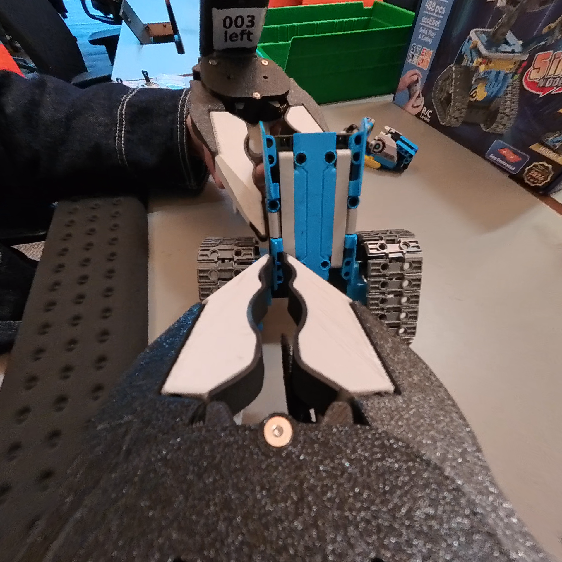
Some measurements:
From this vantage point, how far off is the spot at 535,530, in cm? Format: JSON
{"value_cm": 14.5}
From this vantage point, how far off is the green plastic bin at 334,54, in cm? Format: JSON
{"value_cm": 40.4}
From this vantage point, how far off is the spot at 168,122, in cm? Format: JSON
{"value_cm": 25.3}
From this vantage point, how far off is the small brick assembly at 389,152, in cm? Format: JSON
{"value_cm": 32.6}
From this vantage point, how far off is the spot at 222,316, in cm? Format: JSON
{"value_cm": 8.8}
